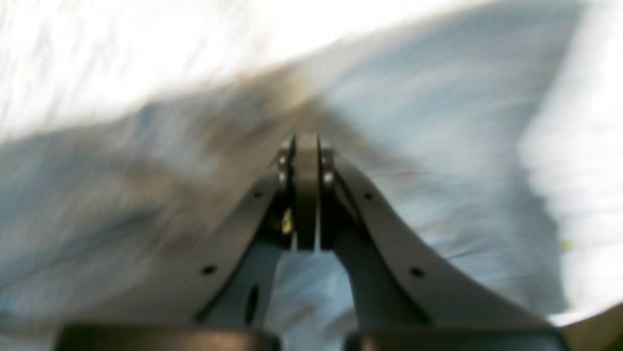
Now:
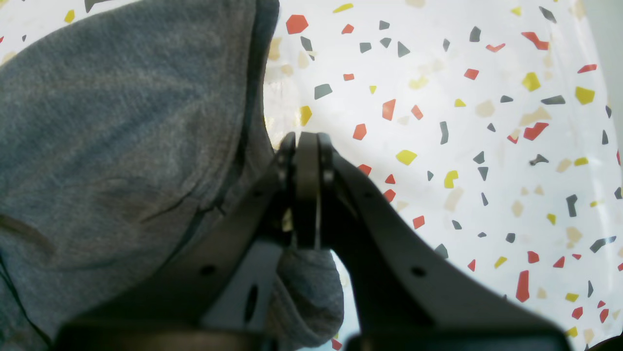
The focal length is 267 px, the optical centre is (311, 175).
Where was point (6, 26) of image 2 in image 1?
out of view
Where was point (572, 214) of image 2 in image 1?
out of view
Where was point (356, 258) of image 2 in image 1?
on the gripper
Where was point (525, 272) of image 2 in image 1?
out of view
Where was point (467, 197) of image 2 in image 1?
[615, 139]
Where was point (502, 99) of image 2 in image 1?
out of view
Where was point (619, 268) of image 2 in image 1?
out of view
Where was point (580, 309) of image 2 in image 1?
out of view
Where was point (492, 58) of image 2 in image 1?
out of view
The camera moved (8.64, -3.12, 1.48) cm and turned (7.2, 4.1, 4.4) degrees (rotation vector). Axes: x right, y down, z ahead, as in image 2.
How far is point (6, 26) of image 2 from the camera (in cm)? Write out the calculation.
Same point in image 1: out of view, so can't triangulate
Depth: about 16.2 cm
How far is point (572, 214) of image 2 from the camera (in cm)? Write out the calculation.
Same point in image 1: out of view, so can't triangulate
Depth: about 18.2 cm
